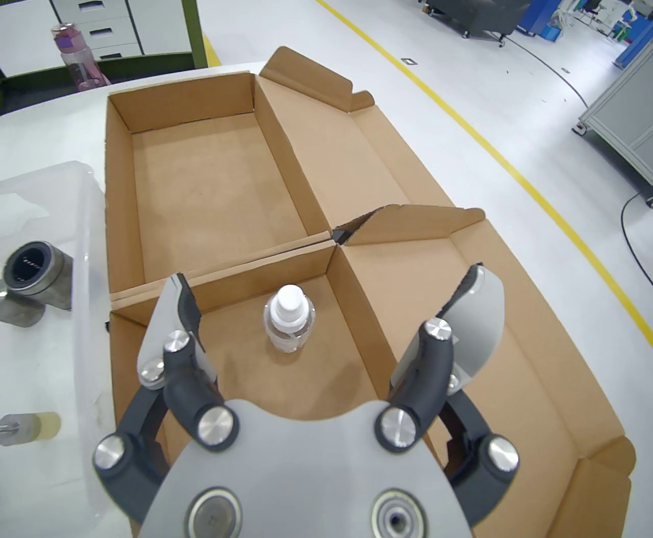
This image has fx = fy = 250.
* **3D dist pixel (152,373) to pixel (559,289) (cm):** 158
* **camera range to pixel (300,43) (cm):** 187
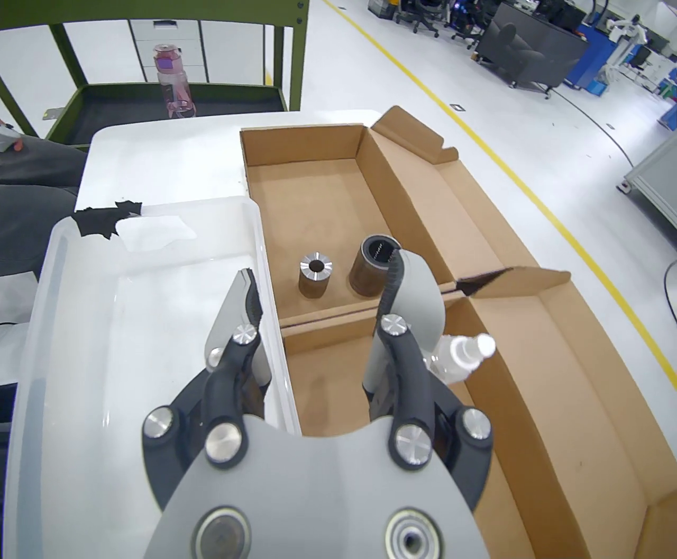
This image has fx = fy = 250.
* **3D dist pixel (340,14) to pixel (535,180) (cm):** 325
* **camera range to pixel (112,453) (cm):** 23
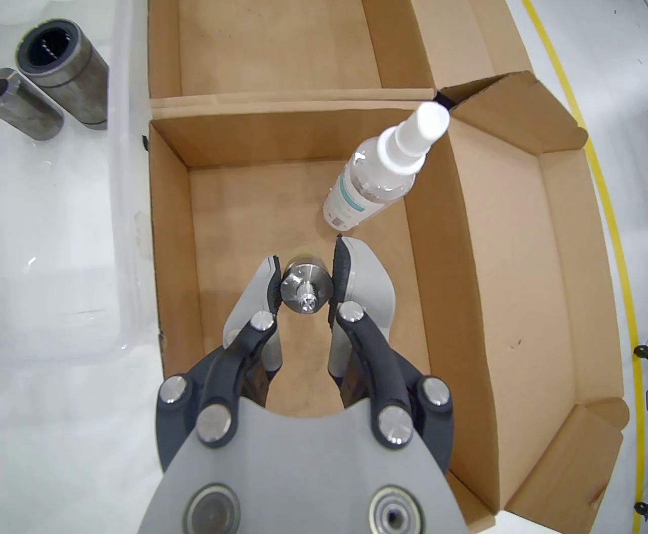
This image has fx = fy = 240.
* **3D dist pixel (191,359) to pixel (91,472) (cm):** 15
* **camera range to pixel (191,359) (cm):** 18
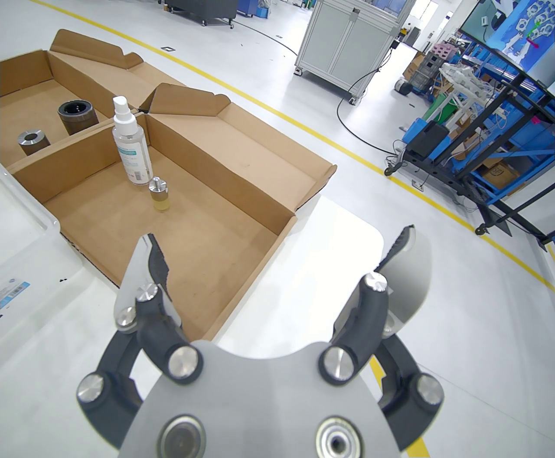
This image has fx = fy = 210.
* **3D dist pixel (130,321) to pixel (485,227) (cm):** 237
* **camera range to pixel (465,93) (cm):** 152
